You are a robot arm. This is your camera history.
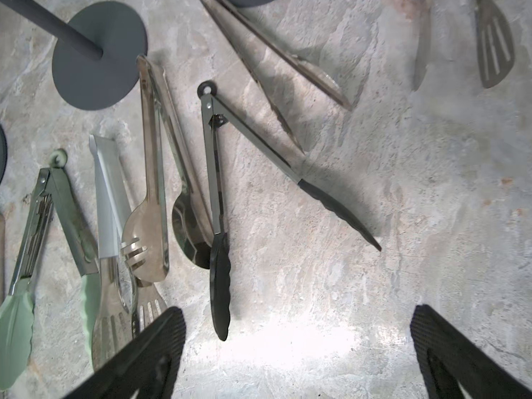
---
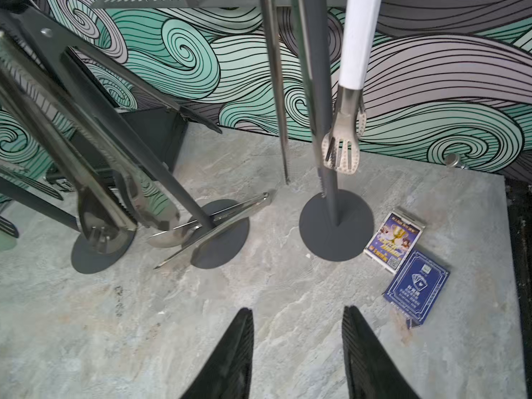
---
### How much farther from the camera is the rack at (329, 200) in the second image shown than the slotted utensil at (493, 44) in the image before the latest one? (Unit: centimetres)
15.1

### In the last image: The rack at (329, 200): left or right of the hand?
right

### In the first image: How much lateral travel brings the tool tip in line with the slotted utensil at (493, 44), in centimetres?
right: 19.8

